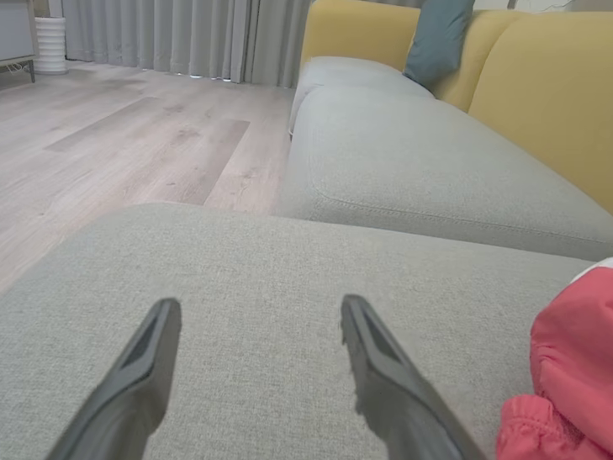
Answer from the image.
Compute the depth of the spot at pixel (x=7, y=277) in camera coordinates. Reply in plain English. That's 0.84 meters.
Identify the one closer to the camera: the spot at pixel (x=18, y=28) or the spot at pixel (x=15, y=180). Reply in plain English. Closer: the spot at pixel (x=15, y=180)
Can you tell me which is farther away, the spot at pixel (x=92, y=76) or the spot at pixel (x=579, y=186)? Reply in plain English. The spot at pixel (x=92, y=76) is deeper.
Camera distance of the spot at pixel (x=60, y=95)? Reply in plain English. I'd say 2.37 meters.
how far between the spot at pixel (x=600, y=92) and the spot at pixel (x=18, y=28)
Reply in plain English. Roughly 2.87 meters.
How much distance separates the camera from the spot at pixel (x=600, y=92)? Reply in plain English. Around 0.93 meters.
How far would I have to move to get from the spot at pixel (x=7, y=277) to the spot at pixel (x=579, y=186) in a straight line? Reply in plain English. Around 1.25 meters.
